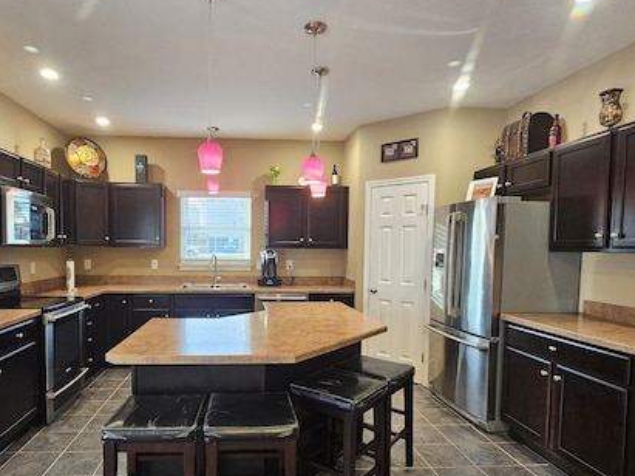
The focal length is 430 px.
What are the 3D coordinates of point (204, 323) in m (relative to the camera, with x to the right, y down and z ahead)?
(-0.72, 0.55, 2.61)

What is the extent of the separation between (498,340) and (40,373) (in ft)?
11.6

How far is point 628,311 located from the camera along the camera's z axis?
3067mm

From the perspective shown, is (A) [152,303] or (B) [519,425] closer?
(B) [519,425]

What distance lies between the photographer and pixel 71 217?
14.9 feet

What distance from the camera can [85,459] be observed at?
259 centimetres

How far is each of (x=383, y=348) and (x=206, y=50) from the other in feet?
11.2

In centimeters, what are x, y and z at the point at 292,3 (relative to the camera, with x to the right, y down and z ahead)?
(-16, -130, 252)

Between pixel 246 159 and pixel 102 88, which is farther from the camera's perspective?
pixel 246 159

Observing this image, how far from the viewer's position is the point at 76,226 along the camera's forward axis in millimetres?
4584

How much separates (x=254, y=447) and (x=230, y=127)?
397cm

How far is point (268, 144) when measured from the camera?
18.3ft

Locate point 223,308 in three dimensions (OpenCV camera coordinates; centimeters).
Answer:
(-111, 82, 479)

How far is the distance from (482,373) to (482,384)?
87mm

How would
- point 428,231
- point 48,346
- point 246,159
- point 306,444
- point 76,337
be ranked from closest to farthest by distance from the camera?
point 306,444 < point 48,346 < point 76,337 < point 428,231 < point 246,159

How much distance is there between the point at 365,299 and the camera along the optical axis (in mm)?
4904

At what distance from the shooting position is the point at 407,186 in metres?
4.68

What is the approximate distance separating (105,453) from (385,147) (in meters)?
4.09

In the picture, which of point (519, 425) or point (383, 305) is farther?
point (383, 305)

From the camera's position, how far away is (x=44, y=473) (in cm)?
239

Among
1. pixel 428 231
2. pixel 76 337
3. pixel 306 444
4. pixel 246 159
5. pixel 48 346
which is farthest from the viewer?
pixel 246 159

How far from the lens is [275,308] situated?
326 cm

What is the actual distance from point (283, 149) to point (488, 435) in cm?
393
